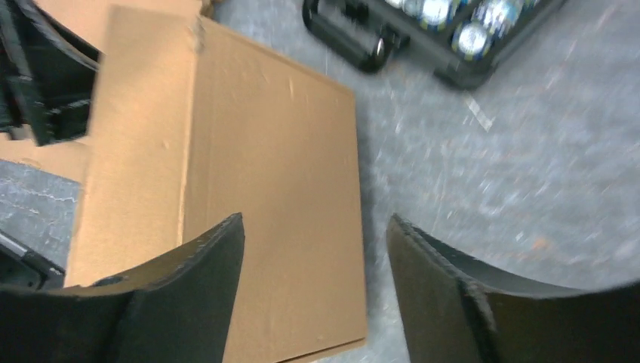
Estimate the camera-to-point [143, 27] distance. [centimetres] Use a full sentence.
The camera is separated from point [143, 27] by 20.6 cm.

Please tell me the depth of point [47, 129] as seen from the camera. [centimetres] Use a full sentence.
The camera is separated from point [47, 129] by 20.9 cm.

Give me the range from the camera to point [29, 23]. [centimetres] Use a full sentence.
Relative to the camera, point [29, 23] sits at a depth of 18.2 cm.

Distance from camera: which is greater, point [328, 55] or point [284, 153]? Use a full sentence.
Looking at point [328, 55] and point [284, 153], the one further back is point [328, 55].

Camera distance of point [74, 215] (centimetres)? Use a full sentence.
Measured from the camera, point [74, 215] is 43.9 cm away.

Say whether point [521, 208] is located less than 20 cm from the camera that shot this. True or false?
False

